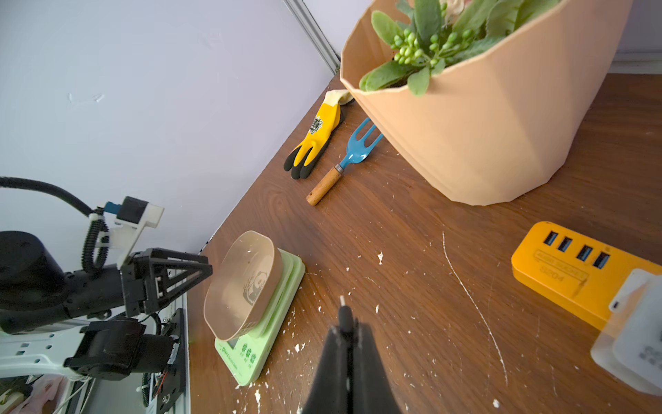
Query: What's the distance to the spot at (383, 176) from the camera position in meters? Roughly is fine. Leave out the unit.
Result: 0.38
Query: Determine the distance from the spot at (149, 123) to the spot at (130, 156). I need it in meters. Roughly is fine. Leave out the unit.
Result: 0.09
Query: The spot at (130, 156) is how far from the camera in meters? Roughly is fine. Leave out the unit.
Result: 0.55
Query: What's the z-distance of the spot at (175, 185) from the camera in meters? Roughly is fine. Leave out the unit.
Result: 0.62
